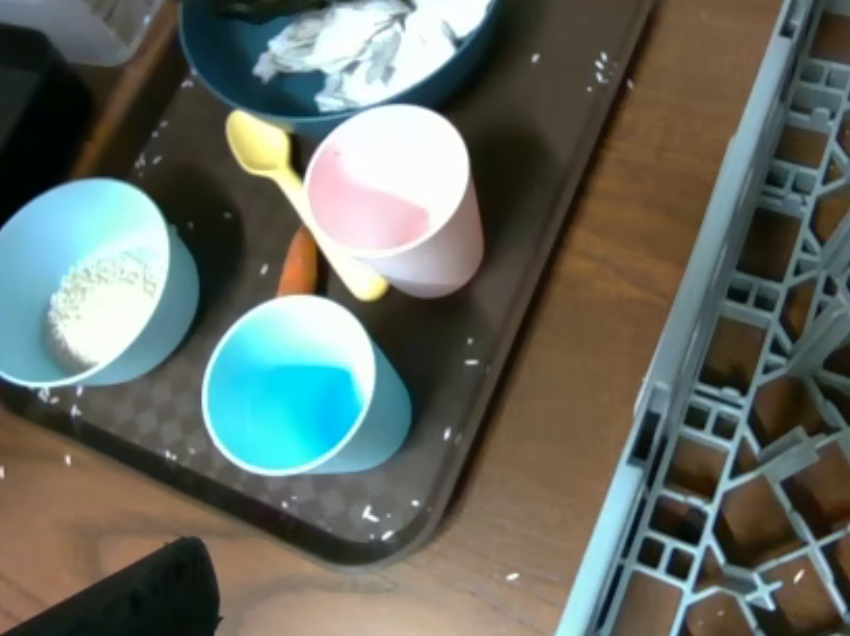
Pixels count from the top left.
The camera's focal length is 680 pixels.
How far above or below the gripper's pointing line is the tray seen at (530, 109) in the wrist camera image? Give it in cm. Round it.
Up 3 centimetres
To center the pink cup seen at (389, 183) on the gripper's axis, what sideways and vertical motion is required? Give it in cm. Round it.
Left 7 centimetres; up 0 centimetres
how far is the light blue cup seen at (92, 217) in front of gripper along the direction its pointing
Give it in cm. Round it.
31 centimetres
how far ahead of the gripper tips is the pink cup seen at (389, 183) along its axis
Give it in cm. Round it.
27 centimetres
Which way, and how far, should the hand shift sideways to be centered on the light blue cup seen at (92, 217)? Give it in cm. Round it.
Left 26 centimetres
